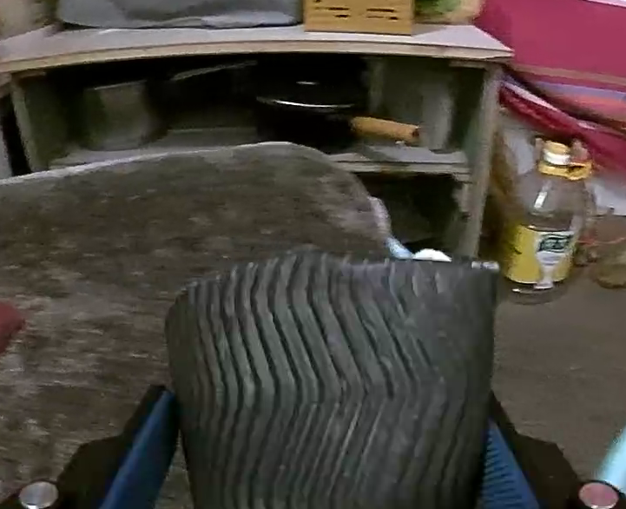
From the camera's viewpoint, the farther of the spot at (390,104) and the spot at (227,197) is the spot at (390,104).
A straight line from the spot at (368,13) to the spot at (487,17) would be 475 millimetres long.
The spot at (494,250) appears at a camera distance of 1140 millimetres.
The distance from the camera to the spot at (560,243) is 1001 millimetres.
